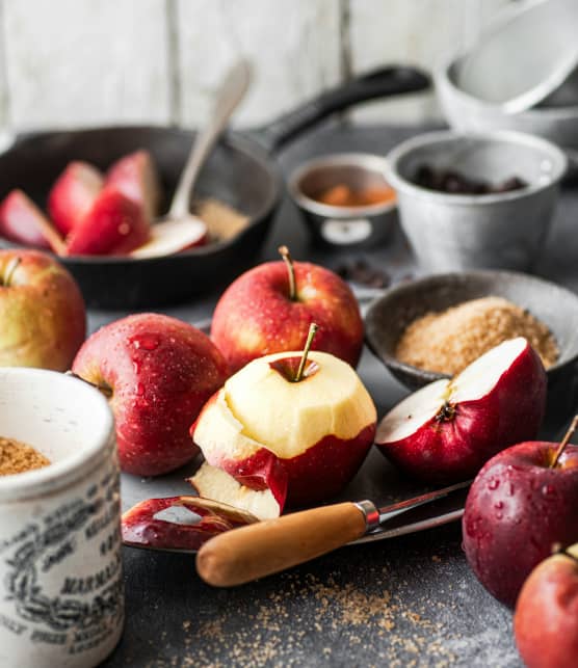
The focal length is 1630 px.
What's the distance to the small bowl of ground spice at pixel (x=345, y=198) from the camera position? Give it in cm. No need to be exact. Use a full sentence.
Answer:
The estimated depth of the small bowl of ground spice at pixel (x=345, y=198) from the camera is 103 centimetres.
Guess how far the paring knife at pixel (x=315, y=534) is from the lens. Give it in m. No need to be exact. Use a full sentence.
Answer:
From where the picture was taken, the paring knife at pixel (x=315, y=534) is about 0.62 metres away.
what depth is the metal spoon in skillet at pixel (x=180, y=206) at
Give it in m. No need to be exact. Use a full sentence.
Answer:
The metal spoon in skillet at pixel (x=180, y=206) is at a depth of 1.01 metres.
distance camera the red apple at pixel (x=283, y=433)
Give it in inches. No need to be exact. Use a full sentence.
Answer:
The estimated depth of the red apple at pixel (x=283, y=433) from the camera is 26 inches.
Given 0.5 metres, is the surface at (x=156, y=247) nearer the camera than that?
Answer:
No
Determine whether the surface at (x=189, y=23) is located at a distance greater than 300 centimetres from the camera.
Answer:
No
